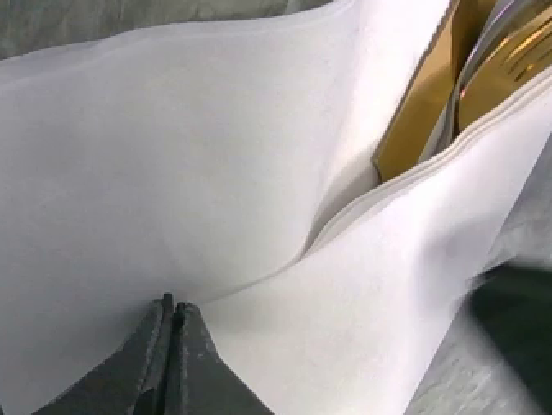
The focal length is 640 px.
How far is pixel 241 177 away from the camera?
14.9 cm

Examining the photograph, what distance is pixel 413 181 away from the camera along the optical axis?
0.17 metres

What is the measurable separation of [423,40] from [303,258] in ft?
0.21

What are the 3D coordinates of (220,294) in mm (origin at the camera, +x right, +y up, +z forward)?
(-14, -22, 158)

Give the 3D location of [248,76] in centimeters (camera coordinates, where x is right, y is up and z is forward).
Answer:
(-0.6, 2.8, 14.1)

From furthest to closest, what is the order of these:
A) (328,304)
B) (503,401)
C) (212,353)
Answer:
(503,401) > (328,304) > (212,353)

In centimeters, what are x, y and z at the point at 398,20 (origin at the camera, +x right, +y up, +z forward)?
(3.0, 4.6, 16.6)

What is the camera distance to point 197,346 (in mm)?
110

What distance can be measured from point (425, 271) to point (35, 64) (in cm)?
12.3

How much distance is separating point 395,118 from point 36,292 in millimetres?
103

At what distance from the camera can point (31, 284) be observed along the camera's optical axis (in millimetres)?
124

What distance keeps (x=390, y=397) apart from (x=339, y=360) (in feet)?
0.10

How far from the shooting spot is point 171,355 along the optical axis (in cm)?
10.7

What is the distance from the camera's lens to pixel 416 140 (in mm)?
180

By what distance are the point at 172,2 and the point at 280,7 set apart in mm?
28

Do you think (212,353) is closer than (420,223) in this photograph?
Yes

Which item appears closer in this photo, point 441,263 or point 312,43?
point 312,43

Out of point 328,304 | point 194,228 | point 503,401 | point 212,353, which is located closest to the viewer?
point 212,353

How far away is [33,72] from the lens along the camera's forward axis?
111 millimetres

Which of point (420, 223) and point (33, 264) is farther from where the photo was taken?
point (420, 223)

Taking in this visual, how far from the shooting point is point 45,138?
0.381 ft

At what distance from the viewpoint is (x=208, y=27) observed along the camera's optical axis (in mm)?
131

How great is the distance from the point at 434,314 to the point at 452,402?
0.289 feet
